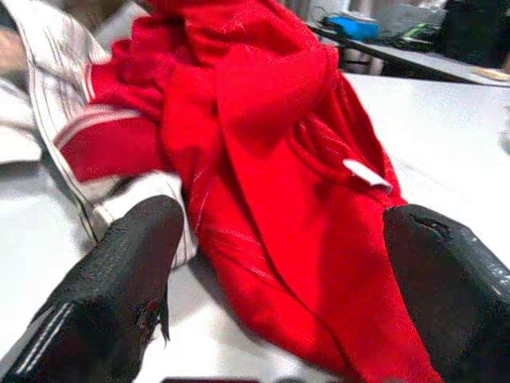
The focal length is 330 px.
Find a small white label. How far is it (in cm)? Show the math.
Location: (365, 173)
Opposite edges: (345, 159), (390, 191)
Size in pixels = √((390 - 345)² + (191 - 159)²) = 55 px
True size ≈ 3.4 cm
Distance = focal length · true size / size in pixels = 330 · 3.4 / 55 = 20.4 cm
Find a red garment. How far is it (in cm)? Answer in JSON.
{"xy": [245, 101], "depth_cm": 18.2}
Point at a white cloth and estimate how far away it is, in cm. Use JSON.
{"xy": [60, 48], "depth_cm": 29.0}
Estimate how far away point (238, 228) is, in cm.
17.2
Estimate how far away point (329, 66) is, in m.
0.218
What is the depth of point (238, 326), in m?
0.151
